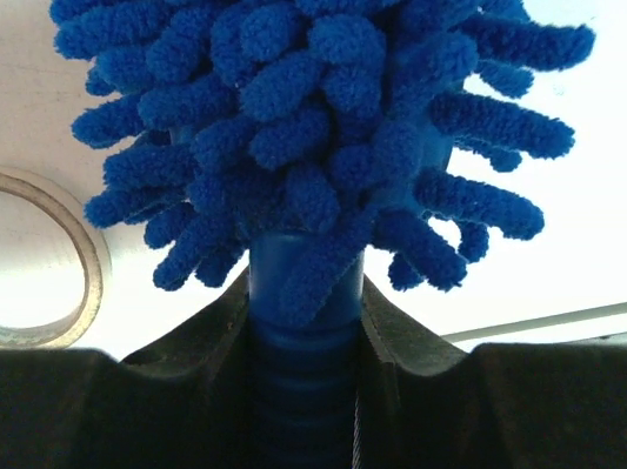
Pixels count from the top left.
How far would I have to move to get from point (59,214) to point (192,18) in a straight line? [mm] Around 149 mm
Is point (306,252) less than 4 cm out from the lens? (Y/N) N
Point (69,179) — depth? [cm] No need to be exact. Around 20 cm
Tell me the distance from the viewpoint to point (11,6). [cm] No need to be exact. Around 17 cm
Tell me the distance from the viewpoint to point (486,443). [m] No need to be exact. Around 0.04 m
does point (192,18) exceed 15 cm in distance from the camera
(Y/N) N
